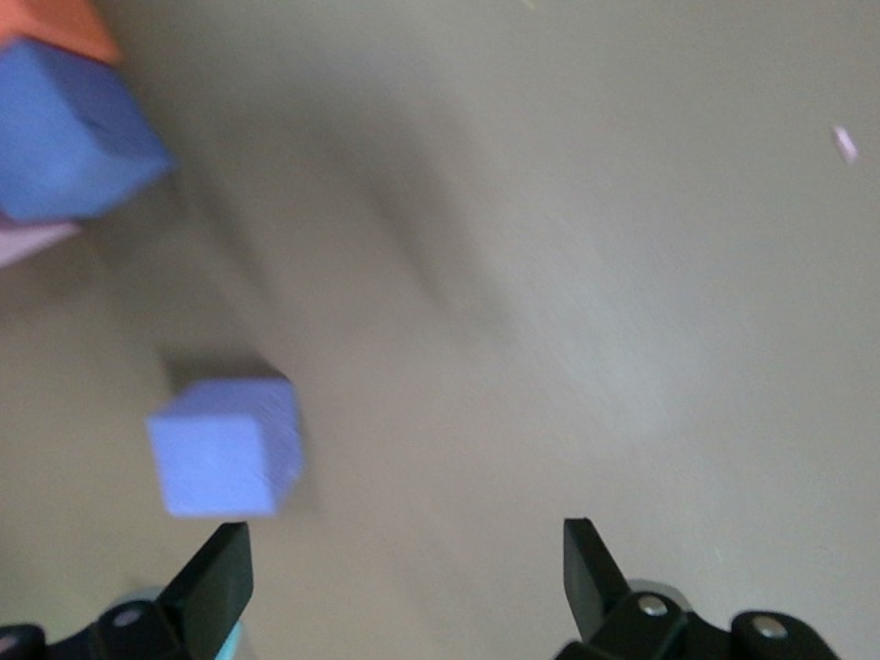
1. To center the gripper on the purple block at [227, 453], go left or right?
Left
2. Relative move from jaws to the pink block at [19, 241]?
8.7 inches left / 3.7 inches up / 5.5 inches forward
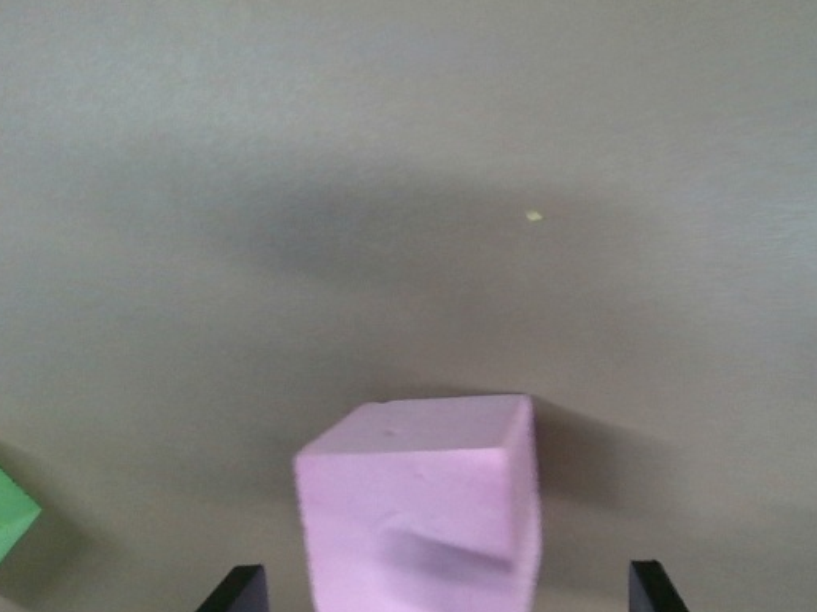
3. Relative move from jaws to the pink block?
0.4 inches left / 0.7 inches up / 0.4 inches forward
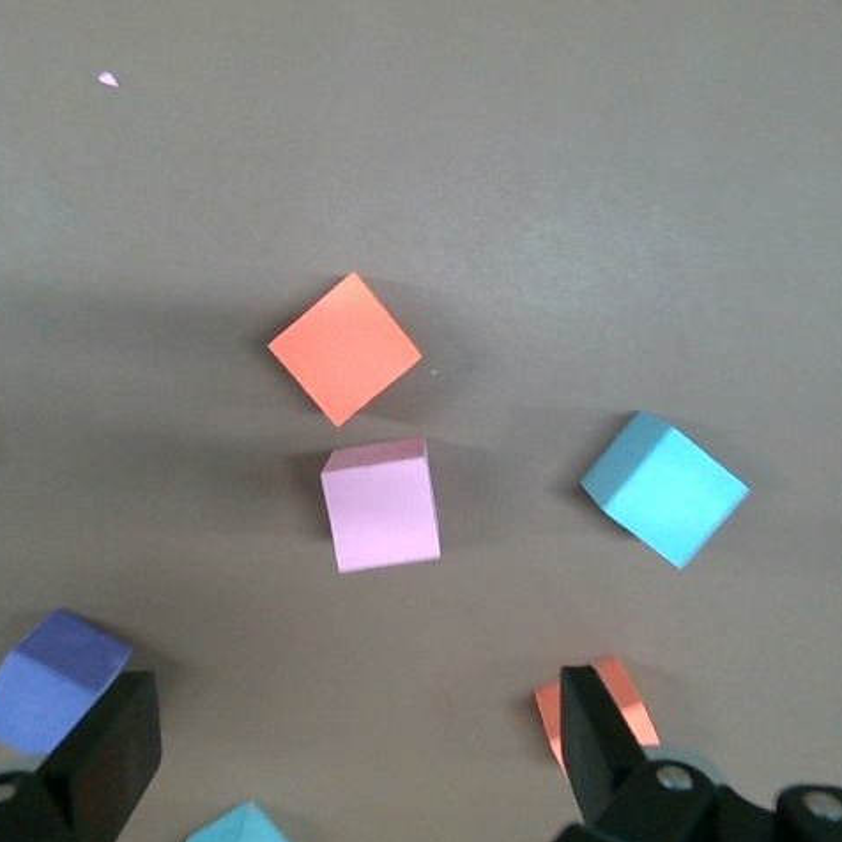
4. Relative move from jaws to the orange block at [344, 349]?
0.8 inches left / 3.0 inches up / 8.5 inches forward
